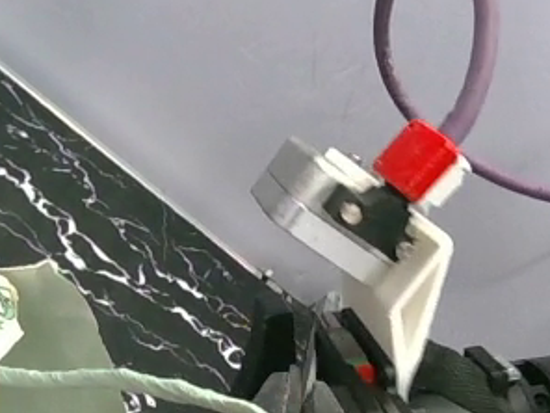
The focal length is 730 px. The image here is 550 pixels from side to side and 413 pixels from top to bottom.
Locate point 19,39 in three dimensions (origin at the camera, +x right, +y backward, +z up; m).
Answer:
(-0.242, -0.726, 0.156)

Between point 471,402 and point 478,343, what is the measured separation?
65.2cm

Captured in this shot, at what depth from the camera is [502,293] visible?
79.8cm

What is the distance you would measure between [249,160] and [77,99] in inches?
7.06

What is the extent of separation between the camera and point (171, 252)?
2.318ft

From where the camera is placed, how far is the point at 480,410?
226 mm

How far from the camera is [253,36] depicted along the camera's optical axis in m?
0.683

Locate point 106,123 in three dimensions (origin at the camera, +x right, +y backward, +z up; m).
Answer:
(-0.167, -0.750, 0.080)

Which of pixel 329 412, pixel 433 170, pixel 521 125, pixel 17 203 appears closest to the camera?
pixel 329 412

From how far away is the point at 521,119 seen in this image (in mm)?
681

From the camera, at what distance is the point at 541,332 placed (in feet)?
2.695

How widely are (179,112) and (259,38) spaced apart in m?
0.114

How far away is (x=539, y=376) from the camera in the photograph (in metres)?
0.245

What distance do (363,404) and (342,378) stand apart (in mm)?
17

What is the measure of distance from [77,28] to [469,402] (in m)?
0.589

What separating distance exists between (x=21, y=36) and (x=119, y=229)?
8.34 inches

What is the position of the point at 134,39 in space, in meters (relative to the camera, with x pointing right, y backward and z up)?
(-0.130, -0.708, 0.152)

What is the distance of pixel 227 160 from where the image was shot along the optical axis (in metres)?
0.758

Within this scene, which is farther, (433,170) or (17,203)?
(17,203)

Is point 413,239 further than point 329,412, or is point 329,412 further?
point 413,239

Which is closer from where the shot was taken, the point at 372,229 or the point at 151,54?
the point at 372,229

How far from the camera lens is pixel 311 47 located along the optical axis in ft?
2.224

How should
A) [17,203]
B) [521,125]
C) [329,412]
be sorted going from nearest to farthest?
[329,412], [17,203], [521,125]
